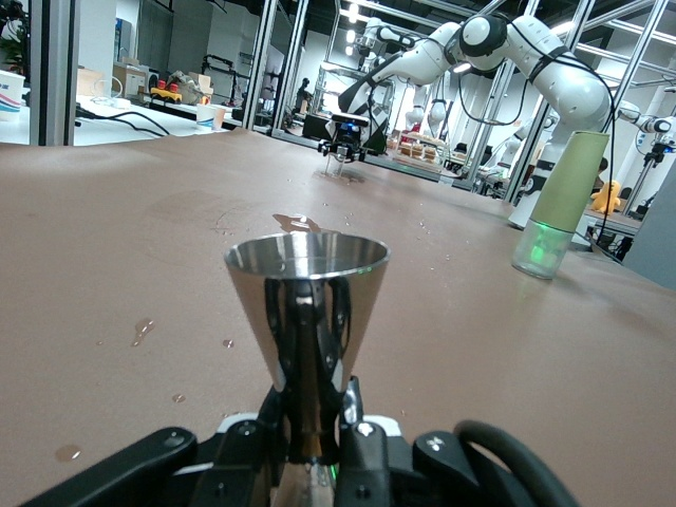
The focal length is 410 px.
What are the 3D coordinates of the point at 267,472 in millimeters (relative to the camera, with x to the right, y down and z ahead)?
(-21, 60, 114)

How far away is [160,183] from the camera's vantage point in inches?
23.93

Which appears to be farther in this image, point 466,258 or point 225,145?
point 225,145

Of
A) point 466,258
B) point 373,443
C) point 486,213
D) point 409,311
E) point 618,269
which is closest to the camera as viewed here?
point 373,443

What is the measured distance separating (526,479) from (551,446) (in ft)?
0.68

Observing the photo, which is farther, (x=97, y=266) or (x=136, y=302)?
(x=97, y=266)

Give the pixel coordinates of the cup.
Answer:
(306, 276)

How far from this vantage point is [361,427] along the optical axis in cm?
11.9

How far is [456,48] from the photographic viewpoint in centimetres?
121.1

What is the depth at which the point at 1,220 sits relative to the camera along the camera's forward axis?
0.35 m

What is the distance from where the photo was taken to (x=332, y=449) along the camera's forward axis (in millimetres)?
134

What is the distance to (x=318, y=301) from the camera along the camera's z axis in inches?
4.24

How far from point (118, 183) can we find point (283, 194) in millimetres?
282

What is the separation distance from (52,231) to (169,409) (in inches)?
9.85

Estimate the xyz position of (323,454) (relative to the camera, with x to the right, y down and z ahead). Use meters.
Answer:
(-0.006, 0.064, 0.133)

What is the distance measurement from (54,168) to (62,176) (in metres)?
0.04

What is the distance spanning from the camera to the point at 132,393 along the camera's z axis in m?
0.21

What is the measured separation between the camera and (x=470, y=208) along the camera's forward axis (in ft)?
4.15
